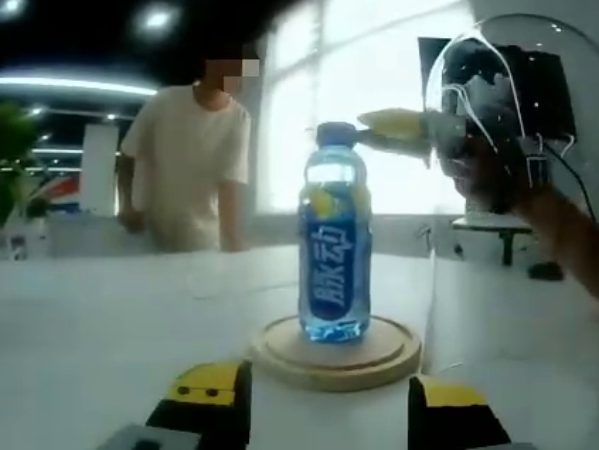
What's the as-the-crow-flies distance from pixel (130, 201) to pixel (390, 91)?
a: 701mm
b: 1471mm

b

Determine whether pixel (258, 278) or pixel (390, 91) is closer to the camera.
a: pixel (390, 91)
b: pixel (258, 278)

b

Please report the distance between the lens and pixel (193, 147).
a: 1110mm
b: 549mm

a

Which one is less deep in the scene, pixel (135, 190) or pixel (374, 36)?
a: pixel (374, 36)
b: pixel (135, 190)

b

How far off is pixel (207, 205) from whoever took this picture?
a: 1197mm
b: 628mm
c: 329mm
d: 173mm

a

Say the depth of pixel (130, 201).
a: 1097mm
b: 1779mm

a

